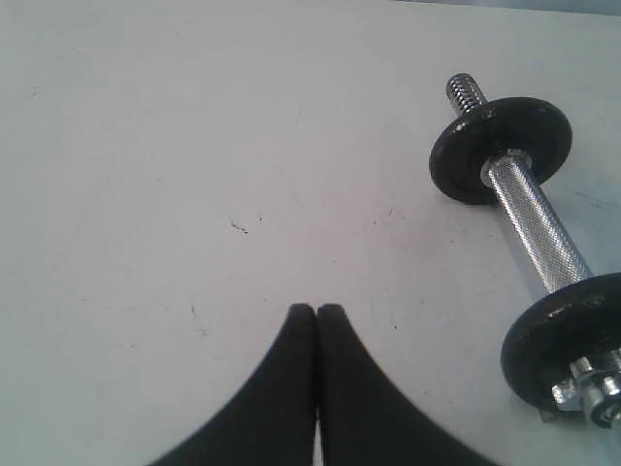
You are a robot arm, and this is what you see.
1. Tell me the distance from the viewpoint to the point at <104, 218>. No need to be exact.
0.32 m
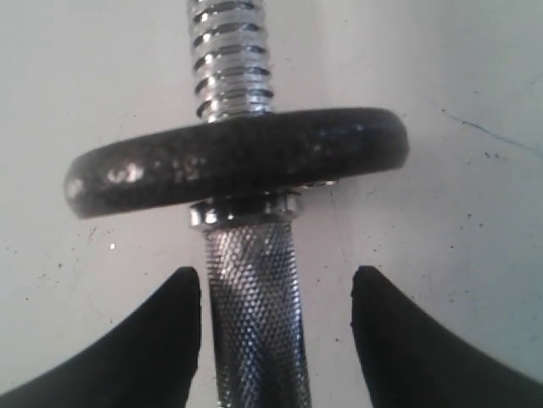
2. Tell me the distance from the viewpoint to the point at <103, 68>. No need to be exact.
0.18 m
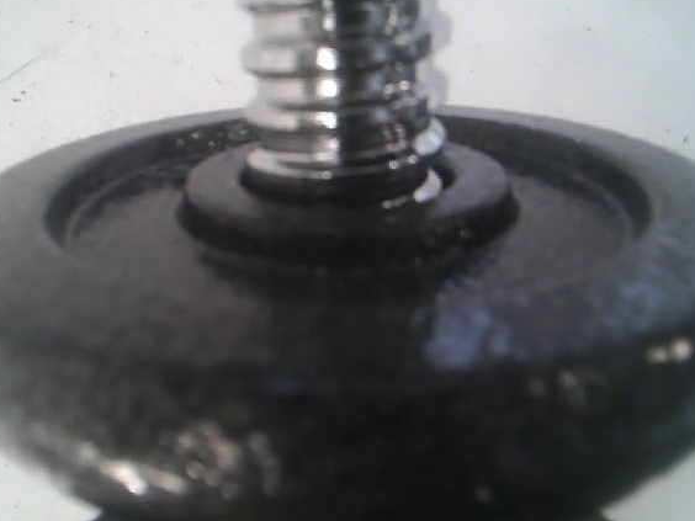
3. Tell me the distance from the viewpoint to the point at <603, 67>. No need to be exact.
0.17 m
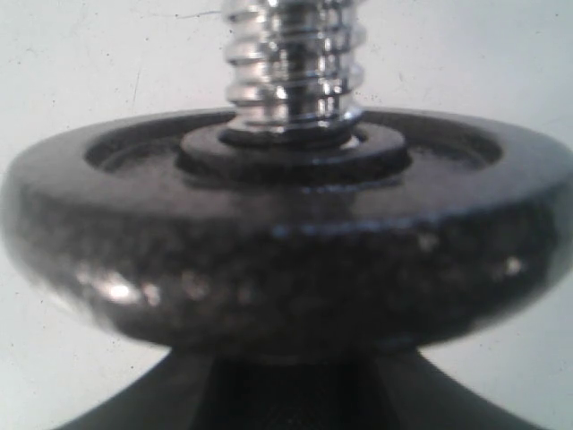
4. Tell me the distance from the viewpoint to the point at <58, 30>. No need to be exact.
0.19 m
